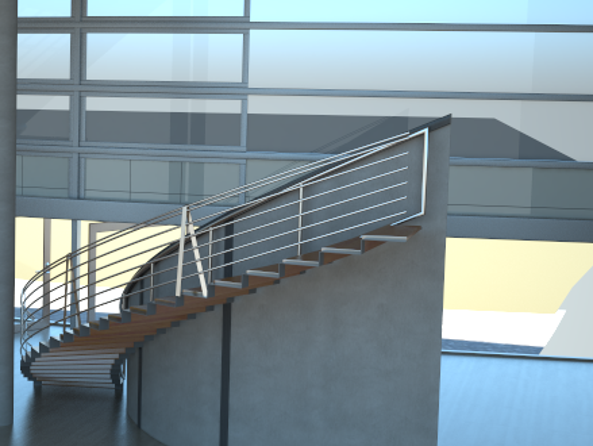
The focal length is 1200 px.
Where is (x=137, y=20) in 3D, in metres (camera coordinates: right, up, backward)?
(-2.23, 2.84, -16.64)

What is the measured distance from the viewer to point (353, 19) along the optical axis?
1625 cm

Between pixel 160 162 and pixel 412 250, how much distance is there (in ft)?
21.5

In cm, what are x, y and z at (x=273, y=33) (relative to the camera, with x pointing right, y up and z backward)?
(-32, 259, -1637)

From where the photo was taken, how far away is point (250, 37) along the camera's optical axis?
53.9 feet

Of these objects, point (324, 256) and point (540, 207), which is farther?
point (540, 207)

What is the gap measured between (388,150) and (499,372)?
23.4 ft

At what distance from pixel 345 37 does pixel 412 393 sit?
6.55m

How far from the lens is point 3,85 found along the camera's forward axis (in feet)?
42.3

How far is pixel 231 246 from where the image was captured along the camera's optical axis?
11.9 metres

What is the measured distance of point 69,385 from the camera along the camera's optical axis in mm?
15299

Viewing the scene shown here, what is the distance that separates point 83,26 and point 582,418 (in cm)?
844

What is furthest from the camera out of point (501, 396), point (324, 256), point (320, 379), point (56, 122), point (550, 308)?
point (550, 308)

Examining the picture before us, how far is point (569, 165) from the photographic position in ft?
53.2

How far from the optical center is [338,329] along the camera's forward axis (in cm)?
1133

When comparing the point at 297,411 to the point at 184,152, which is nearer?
the point at 297,411

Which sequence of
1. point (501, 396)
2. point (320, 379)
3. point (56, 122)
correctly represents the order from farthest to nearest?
point (56, 122), point (501, 396), point (320, 379)

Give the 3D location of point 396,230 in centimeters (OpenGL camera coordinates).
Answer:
(84, -6, -1036)

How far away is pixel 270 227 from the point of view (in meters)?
11.6

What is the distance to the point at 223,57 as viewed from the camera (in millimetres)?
16500

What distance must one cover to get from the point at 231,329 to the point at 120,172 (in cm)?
557

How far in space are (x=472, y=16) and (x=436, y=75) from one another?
2.88ft

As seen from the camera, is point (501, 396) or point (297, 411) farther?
point (501, 396)
